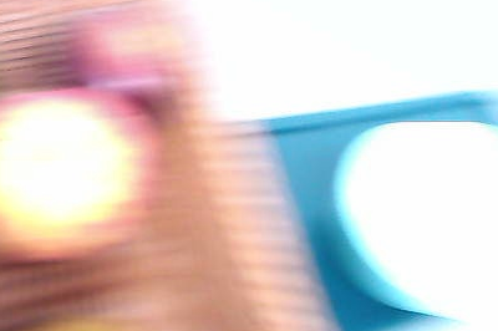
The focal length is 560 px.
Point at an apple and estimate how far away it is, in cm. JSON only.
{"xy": [49, 171], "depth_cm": 22.8}
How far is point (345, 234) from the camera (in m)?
0.352
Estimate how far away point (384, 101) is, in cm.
41.4
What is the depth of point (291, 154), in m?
0.365
